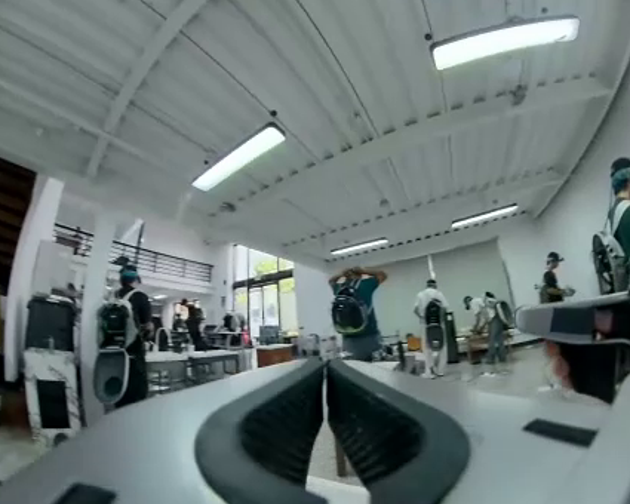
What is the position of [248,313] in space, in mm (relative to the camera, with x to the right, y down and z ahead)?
(-1807, 1667, 5852)

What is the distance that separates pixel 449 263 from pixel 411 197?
2343mm

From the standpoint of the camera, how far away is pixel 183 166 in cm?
238.0

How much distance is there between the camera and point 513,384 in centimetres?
204.9

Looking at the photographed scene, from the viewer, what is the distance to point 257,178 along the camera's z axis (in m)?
2.762

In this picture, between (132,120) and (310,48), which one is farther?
(132,120)

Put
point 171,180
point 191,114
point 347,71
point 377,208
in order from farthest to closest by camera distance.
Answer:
point 377,208 → point 171,180 → point 191,114 → point 347,71

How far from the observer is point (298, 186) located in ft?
8.697

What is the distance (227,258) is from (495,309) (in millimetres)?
6260

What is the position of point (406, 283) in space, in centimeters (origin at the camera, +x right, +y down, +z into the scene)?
(220.1, 77.3, 511.7)

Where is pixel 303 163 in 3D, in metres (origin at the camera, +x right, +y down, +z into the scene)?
(-0.145, -1.053, 2.566)

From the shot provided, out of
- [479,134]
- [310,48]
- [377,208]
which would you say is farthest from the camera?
[377,208]

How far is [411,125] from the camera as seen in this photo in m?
1.990

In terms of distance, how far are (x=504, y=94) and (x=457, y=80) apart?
600 mm

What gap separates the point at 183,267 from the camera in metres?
5.638

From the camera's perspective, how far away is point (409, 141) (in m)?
1.990

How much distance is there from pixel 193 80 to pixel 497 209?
4.542 meters

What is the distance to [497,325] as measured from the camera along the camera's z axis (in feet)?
10.646

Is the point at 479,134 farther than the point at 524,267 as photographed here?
No

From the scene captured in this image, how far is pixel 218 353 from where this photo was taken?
296.7cm

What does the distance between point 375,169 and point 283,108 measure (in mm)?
1430

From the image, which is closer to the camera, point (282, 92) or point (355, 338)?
point (282, 92)

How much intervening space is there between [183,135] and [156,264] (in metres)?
4.815
